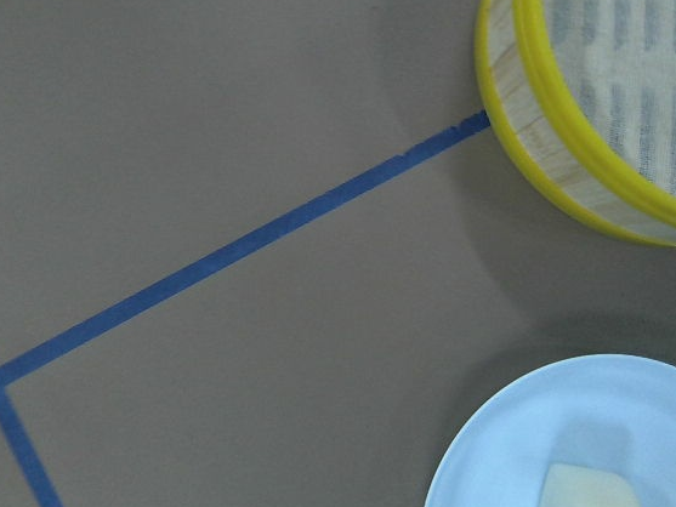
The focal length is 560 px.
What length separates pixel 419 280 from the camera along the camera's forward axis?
0.956ft

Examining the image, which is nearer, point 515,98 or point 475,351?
point 515,98

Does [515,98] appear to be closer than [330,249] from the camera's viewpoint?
Yes

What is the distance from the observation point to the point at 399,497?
28.5 cm

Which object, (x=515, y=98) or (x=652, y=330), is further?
(x=652, y=330)

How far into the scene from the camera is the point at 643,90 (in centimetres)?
27.1

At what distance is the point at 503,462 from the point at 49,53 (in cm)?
30.9

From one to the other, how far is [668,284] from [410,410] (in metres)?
0.152

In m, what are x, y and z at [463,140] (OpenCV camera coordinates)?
(0.066, -0.060, 0.297)

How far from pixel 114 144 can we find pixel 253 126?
71 mm

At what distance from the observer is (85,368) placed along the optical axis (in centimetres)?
27.9

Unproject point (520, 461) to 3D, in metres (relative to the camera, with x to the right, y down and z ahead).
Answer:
(0.092, 0.105, 0.286)

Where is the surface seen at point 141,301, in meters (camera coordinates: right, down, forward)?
(-0.098, 0.024, 0.282)

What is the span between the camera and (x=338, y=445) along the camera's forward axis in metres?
0.284

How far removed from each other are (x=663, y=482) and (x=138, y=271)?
0.933ft

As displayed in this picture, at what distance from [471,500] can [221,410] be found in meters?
0.132

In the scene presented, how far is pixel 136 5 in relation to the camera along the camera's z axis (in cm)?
28.9

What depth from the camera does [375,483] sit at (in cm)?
28.5

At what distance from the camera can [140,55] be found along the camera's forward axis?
288 mm

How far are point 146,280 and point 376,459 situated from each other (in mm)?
146

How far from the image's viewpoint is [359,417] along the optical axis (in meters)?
0.286
